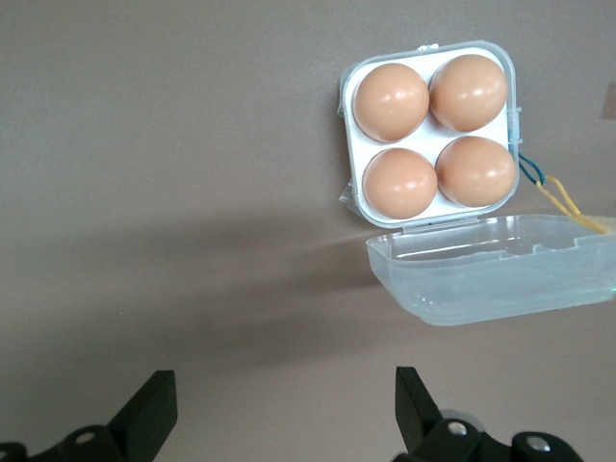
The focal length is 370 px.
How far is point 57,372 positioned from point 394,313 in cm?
26.2

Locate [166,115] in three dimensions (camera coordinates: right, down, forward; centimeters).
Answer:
(-9.6, -8.0, 24.7)

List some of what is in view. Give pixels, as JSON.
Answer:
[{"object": "clear lid", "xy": [497, 269]}]

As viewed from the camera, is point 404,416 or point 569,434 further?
point 569,434

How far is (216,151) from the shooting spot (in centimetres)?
25.3

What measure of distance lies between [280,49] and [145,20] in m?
0.086

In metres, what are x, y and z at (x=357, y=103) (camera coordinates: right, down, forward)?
(0.027, -0.075, 0.213)

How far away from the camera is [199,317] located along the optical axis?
0.912 ft

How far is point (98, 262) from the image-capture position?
0.267 m

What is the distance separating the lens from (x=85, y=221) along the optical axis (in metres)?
0.260

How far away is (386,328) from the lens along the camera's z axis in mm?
285

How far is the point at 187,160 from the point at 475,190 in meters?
0.184

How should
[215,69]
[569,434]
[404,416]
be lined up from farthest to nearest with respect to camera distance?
[569,434], [215,69], [404,416]

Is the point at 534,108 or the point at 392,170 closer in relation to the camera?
the point at 392,170

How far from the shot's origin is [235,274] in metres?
0.272

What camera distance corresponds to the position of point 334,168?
0.846 feet

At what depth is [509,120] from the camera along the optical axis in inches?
8.70

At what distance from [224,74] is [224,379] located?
223 mm
